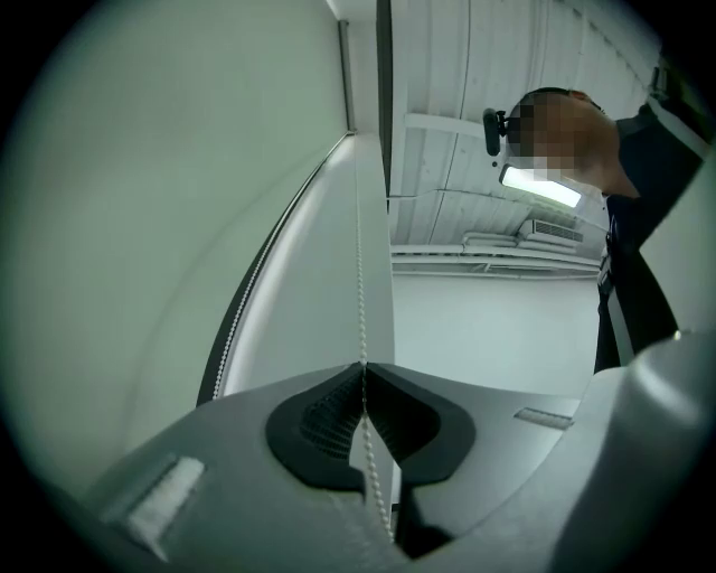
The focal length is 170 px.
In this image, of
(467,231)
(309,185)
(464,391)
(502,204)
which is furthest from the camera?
(467,231)

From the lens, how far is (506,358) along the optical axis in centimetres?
136.6

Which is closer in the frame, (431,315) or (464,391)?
(464,391)

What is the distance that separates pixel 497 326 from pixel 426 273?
1.033 metres

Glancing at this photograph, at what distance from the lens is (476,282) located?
189.4 centimetres

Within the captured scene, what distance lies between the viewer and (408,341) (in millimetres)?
1578

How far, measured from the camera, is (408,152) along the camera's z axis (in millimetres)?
1167

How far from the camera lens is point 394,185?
125.9 centimetres

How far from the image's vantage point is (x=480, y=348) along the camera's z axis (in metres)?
1.468

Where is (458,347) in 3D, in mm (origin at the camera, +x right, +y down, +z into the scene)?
(1011, 629, 1504)

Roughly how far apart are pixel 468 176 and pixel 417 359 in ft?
5.879

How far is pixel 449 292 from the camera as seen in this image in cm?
184.9

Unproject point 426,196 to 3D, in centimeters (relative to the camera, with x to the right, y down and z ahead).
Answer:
(67.8, -87.5, 148.5)

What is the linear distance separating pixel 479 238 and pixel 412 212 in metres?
0.870

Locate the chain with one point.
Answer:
(361, 280)

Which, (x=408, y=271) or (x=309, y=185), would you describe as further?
(x=408, y=271)

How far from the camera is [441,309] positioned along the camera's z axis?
1.743m

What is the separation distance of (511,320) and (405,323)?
1338 millimetres
